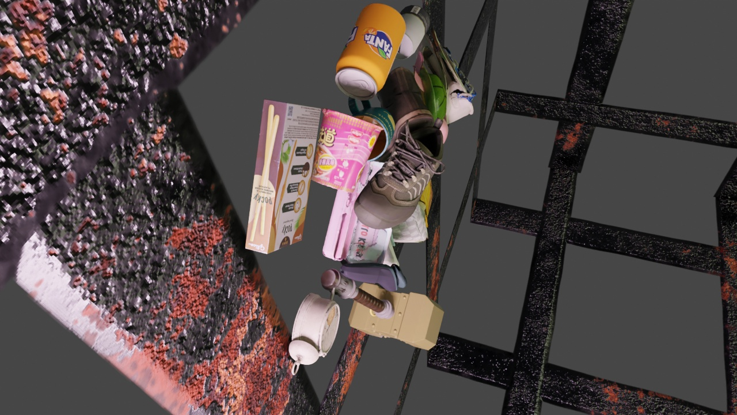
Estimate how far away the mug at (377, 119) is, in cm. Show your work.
Edges: (360, 101), (384, 161)
True size across the line of sight ~ 11.2 cm
Apparent size = sqrt((384 - 360)**2 + (161 - 101)**2) = 65 px
Focal length ~ 530 px
Distance = focal length * true size / apparent size = 530 * 11.2 / 65 = 91.3 cm
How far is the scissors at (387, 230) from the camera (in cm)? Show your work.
Edges: (377, 162), (391, 247)
True size across the line of sight ~ 17.7 cm
Apparent size = sqrt((391 - 377)**2 + (247 - 162)**2) = 86 px
Distance = focal length * true size / apparent size = 530 * 17.7 / 86 = 109.1 cm
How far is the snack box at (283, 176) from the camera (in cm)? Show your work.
Edges: (293, 103), (272, 252)
True size across the line of sight ~ 19.6 cm
Apparent size = sqrt((293 - 272)**2 + (252 - 103)**2) = 150 px
Distance = focal length * true size / apparent size = 530 * 19.6 / 150 = 69.3 cm
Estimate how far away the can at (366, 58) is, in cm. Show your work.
Edges: (391, 7), (349, 97)
True size across the line of sight ~ 15.6 cm
Apparent size = sqrt((391 - 349)**2 + (97 - 7)**2) = 99 px
Distance = focal length * true size / apparent size = 530 * 15.6 / 99 = 83.5 cm
